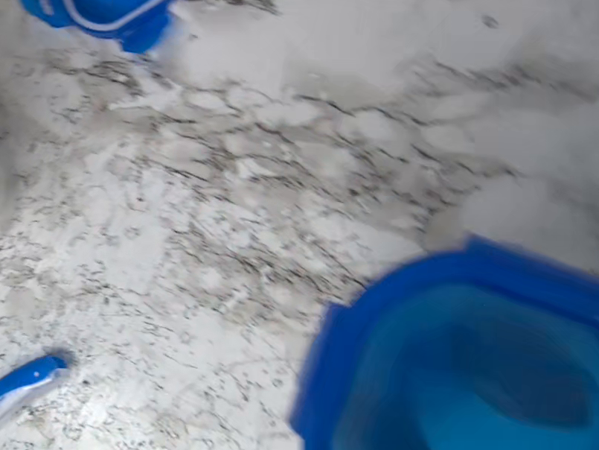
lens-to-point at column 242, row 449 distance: 10.5in
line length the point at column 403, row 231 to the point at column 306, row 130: 2.9in
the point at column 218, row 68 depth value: 11.9in
